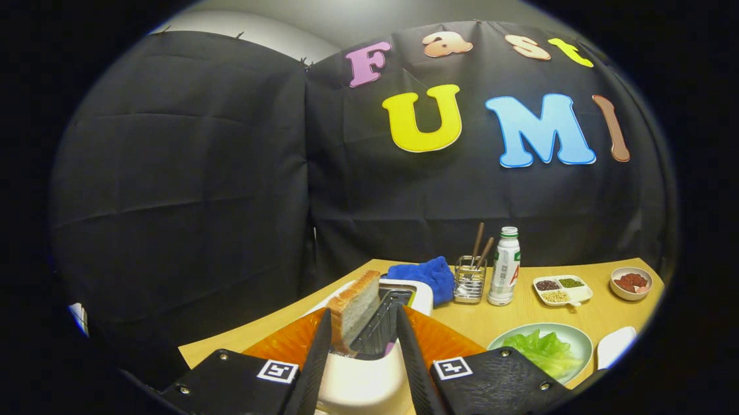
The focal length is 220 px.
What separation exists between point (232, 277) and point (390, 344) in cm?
76.5

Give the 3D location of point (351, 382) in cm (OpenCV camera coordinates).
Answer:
(-1.1, 12.8, 9.3)

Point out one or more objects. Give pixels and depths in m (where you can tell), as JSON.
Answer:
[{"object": "blue cloth", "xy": [427, 275], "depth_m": 0.505}, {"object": "white toaster", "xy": [366, 391]}, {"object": "pale green plate", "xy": [575, 338]}, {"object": "white bottle", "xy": [504, 269], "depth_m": 0.379}, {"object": "small bowl", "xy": [631, 283]}]

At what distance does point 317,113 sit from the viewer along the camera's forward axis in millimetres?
988

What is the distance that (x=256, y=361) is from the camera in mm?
55

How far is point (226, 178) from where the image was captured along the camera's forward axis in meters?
0.671

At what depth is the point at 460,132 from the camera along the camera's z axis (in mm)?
660

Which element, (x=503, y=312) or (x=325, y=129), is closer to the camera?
(x=503, y=312)

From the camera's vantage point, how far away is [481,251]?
2.084 feet

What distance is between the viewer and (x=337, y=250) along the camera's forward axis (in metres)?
0.989

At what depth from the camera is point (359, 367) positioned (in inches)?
4.36

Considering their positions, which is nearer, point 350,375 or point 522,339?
point 350,375

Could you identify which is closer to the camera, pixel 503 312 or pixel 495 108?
pixel 503 312

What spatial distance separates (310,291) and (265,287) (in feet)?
0.974

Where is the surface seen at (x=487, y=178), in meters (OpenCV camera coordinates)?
(0.382, -0.114, 0.623)

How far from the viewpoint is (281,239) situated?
0.895m

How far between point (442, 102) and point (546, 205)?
541 mm

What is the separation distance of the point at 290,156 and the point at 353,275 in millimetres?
678
